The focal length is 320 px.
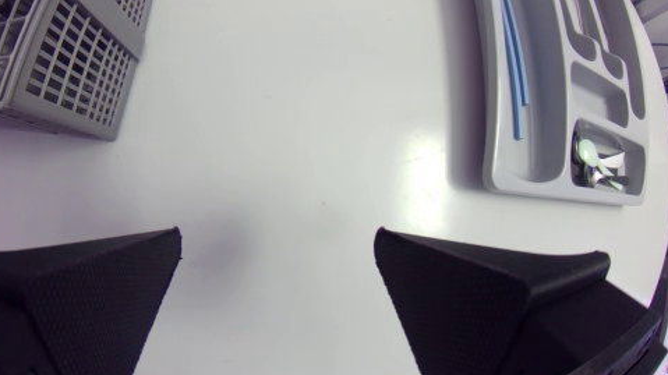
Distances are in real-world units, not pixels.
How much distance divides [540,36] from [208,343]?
1.241 feet

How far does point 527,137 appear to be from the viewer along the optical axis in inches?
9.47

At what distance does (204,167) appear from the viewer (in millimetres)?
199

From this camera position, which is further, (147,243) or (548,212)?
(548,212)

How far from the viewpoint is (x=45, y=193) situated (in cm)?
17.6

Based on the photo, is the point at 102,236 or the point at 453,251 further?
the point at 102,236

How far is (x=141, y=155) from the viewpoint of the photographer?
19.2 centimetres

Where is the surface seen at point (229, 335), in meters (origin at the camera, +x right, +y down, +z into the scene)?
(-0.070, 0.107, 0.200)

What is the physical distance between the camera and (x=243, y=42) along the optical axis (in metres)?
0.20

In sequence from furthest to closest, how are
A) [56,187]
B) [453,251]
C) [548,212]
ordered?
[548,212] > [56,187] > [453,251]

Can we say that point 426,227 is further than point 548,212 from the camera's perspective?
No

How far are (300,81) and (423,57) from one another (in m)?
0.10

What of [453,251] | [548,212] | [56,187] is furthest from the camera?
[548,212]

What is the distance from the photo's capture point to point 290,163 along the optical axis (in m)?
0.21

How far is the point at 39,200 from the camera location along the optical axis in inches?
6.88

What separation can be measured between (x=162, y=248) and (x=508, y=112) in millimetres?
266

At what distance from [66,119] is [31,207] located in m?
0.12

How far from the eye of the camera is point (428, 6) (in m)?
0.23

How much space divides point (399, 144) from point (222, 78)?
0.13 metres

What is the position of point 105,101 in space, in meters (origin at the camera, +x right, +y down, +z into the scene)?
(-0.152, -0.056, 0.166)

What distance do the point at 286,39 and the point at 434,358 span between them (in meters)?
0.21

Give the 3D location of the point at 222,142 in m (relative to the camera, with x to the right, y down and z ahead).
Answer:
(-0.074, -0.029, 0.201)

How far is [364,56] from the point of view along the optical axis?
0.22 metres
